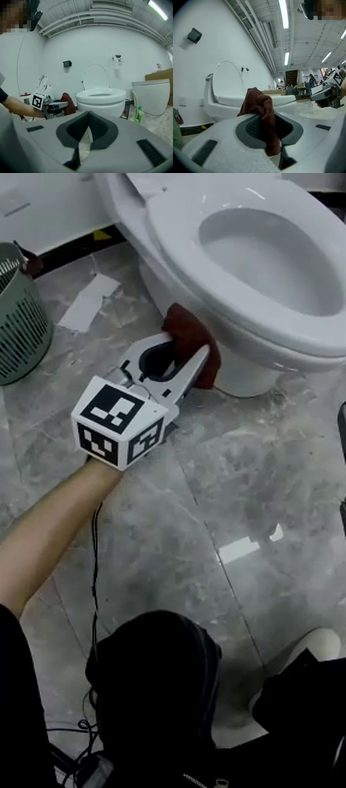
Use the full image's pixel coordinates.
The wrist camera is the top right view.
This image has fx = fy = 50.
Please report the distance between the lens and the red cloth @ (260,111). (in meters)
About 0.079 m.
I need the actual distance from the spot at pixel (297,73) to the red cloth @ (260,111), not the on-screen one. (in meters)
Straight line: 5.836 m.
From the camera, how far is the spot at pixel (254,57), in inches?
I'd say 70.1 in.
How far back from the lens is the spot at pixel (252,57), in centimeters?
Its depth is about 161.8 cm.
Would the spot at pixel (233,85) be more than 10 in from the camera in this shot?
Yes.
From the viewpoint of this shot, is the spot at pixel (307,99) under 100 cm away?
No.
